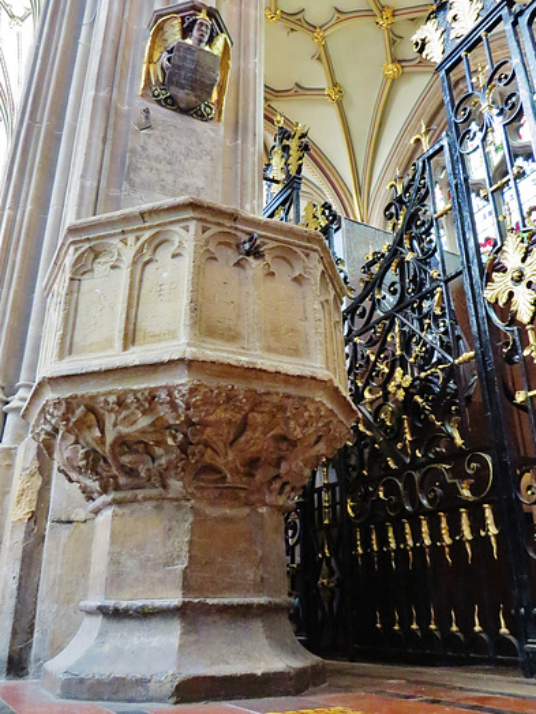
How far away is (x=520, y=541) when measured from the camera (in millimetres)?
2534

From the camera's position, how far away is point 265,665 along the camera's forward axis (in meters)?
1.95

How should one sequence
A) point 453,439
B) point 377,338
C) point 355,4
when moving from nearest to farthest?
point 453,439 → point 377,338 → point 355,4

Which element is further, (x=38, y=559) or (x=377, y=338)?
(x=377, y=338)

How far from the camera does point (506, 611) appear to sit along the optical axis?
3.37 meters

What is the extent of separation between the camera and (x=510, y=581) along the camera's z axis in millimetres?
2542

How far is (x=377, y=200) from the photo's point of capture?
45.3 ft

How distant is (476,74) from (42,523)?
3.30m

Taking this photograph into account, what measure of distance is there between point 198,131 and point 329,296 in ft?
5.42

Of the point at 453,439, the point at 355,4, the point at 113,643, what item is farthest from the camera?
the point at 355,4

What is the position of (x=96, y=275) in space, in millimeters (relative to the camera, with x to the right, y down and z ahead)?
(-611, -290, 2223)

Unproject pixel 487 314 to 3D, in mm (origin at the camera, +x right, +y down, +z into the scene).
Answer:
(1027, -202, 2897)

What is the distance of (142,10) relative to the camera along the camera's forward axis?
158 inches

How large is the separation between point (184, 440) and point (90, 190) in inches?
70.1

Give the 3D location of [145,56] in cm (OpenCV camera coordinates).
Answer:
(-72, -177, 362)

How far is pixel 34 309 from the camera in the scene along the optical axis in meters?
3.50

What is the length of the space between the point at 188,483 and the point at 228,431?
23 centimetres

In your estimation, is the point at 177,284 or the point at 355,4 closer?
the point at 177,284

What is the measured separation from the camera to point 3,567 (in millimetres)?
2799

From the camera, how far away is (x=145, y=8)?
4.03 metres

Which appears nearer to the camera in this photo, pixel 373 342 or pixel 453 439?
pixel 453 439

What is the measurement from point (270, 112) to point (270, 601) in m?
13.6

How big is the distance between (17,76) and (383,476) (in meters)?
16.5
